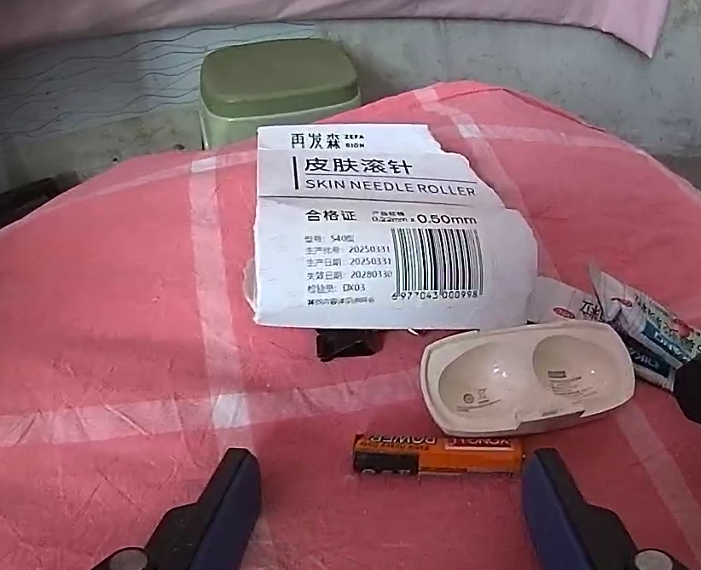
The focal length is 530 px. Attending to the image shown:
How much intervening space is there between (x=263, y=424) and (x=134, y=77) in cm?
88.2

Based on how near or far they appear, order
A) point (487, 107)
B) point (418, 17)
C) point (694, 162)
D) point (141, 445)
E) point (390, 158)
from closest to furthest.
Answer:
point (141, 445), point (390, 158), point (487, 107), point (418, 17), point (694, 162)

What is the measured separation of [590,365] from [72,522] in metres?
0.131

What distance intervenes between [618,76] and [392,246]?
3.786 ft

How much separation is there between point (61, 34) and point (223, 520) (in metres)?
0.879

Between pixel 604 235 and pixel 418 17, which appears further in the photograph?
pixel 418 17

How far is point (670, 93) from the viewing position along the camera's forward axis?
1047 millimetres

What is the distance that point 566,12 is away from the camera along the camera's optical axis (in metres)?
0.850

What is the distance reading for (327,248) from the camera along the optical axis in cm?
12.1

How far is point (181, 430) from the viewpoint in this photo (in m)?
0.115

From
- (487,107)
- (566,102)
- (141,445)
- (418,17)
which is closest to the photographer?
(141,445)

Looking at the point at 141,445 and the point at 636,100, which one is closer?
the point at 141,445

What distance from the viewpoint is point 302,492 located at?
0.108 metres

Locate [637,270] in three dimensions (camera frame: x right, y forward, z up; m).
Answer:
(0.096, 0.157, 0.006)

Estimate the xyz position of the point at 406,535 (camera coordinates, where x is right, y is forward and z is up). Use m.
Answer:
(0.011, 0.101, -0.052)

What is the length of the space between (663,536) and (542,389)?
0.158 feet

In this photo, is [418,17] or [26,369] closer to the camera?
[26,369]

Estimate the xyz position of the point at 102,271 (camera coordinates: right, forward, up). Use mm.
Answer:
(-77, 149, 5)

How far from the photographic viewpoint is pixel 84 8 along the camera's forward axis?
66.9 cm

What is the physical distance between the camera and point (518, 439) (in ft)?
0.380

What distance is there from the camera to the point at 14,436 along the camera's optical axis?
0.108 metres

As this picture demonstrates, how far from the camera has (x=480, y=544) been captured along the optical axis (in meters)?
0.099

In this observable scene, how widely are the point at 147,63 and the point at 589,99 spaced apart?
915 millimetres
